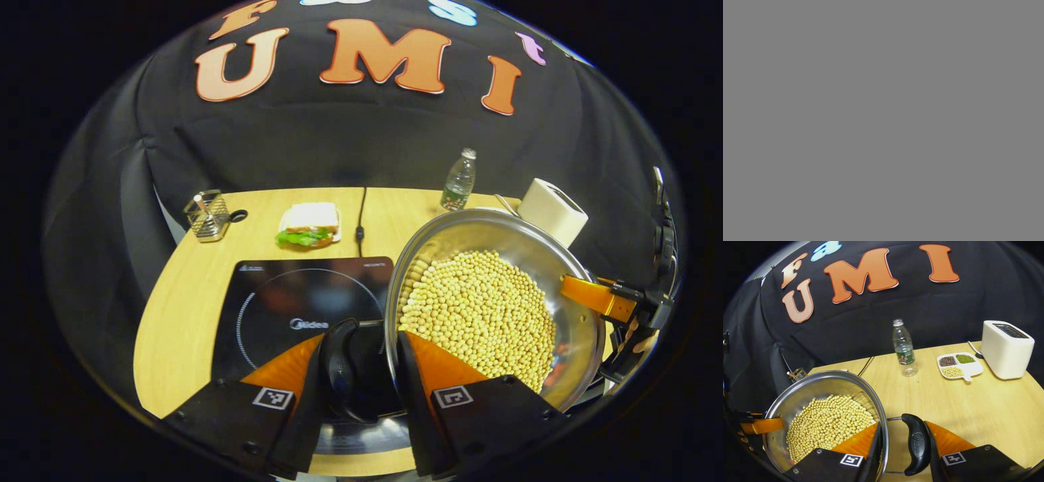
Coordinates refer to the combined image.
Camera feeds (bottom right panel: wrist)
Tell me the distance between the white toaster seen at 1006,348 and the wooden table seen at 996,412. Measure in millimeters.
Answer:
202 mm
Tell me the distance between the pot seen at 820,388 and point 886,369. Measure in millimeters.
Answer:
357 mm
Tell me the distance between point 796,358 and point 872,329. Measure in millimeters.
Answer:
748 mm
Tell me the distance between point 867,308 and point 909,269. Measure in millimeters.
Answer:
323 mm
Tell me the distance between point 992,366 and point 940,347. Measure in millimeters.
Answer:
330 mm
